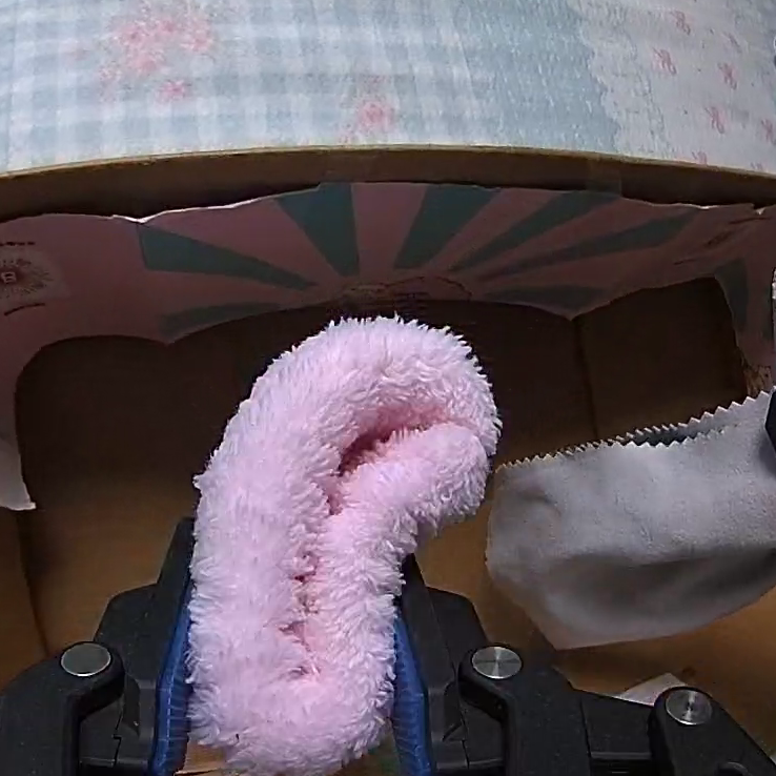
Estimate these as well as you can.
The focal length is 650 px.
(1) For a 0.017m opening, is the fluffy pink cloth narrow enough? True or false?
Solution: False.
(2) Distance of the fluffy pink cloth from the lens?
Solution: Relative to the camera, the fluffy pink cloth sits at a depth of 0.100m.
